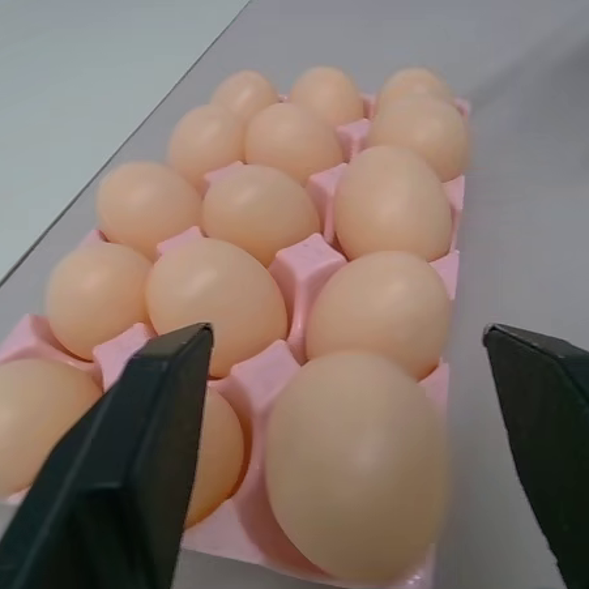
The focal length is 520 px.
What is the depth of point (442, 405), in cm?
12.7
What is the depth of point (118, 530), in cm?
6.3
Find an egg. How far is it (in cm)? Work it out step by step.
Pixel: (357, 457)
Opposite edges: (356, 353), (356, 581)
Size in pixels = 581 − 353 = 228 px
Physical size ≈ 4.6 cm
Depth = focal length × physical size ÷ size in pixels = 520 × 4.6 ÷ 228 = 10.5 cm
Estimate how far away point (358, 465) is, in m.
0.096
